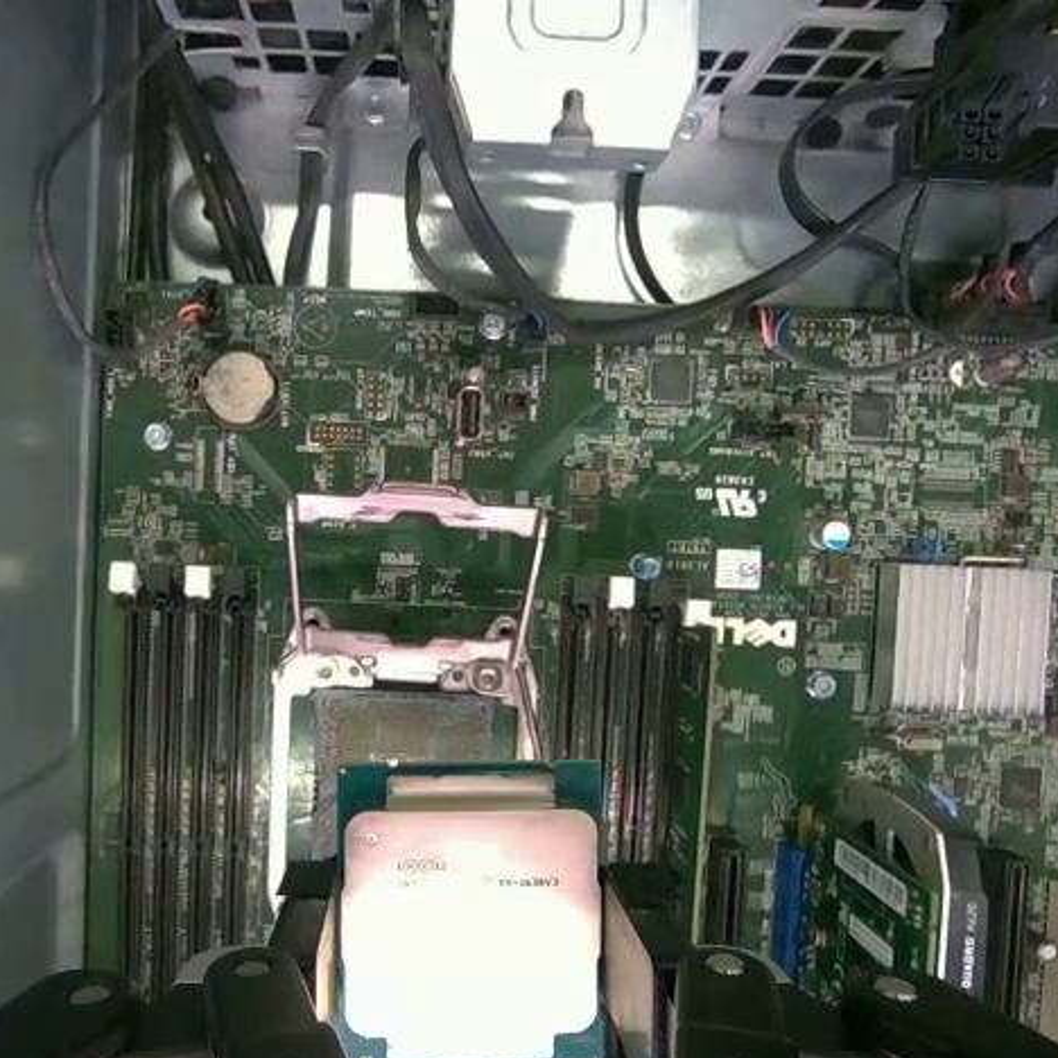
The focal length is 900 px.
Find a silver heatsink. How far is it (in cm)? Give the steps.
Pixel: (964, 631)
Edge pixels: (878, 634), (1047, 643)
Size in the image = sqrt((1047 - 878)^2 + (643 - 634)^2) = 169 px
Actual size ≈ 4.9 cm
Distance = focal length * actual size / size in the image = 900 * 4.9 / 169 = 26.1 cm
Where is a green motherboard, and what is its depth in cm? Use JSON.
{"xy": [733, 487], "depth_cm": 26.2}
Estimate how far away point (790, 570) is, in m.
0.263
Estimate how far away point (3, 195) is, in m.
0.201
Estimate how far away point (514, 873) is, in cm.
14.3
